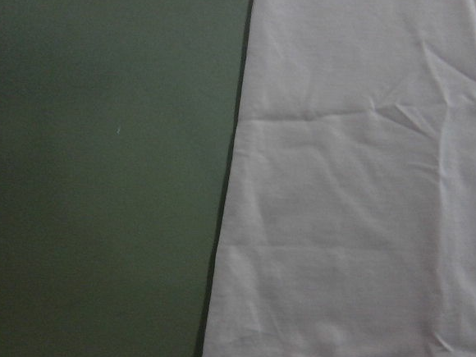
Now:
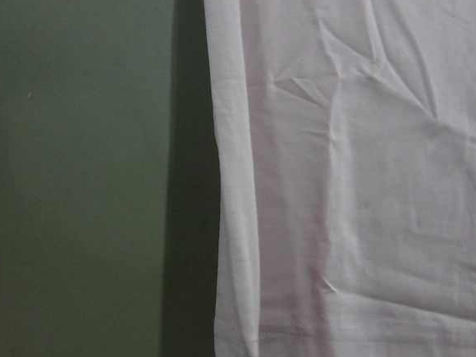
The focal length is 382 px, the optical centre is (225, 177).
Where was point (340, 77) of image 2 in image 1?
[448, 105]
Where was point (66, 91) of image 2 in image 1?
[154, 120]
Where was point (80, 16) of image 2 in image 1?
[169, 40]
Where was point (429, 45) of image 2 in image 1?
out of view
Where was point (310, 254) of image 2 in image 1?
[420, 307]
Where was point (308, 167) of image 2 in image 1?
[415, 206]
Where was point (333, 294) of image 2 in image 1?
[447, 353]
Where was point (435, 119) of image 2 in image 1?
out of view
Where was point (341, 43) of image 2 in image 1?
[449, 67]
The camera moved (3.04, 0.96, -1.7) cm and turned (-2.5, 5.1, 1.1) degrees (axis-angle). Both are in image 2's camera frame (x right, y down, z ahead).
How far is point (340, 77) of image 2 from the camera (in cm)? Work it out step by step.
Same point in image 1: (448, 105)
Lens distortion: small
Corrected for the turn = (448, 105) rotated by (2.5, -5.1, -1.1) degrees = (405, 87)
Shift in x = 405 - 340 = 65 px
Pixels from centre = 405 - 225 = 180 px
Depth = (focal length × move right - pixels from centre × move ahead) / shift = (382 × 3.04 - 180 × (-1.7)) / 65 = (1161.28 - (-306)) / 65 = 1467.28 / 65 = 22.6 cm
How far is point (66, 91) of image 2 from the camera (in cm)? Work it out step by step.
Same point in image 1: (154, 120)
Lens distortion: small
Corrected for the turn = (154, 120) rotated by (2.5, -5.1, -1.1) degrees = (116, 103)
Shift in x = 116 - 66 = 50 px
Pixels from centre = 116 - 225 = -109 px
Depth = (focal length × move right - pixels from centre × move ahead) / shift = (382 × 3.04 - (-109) × (-1.7)) / 50 = (1161.28 - 185.3) / 50 = 975.98 / 50 = 19.5 cm
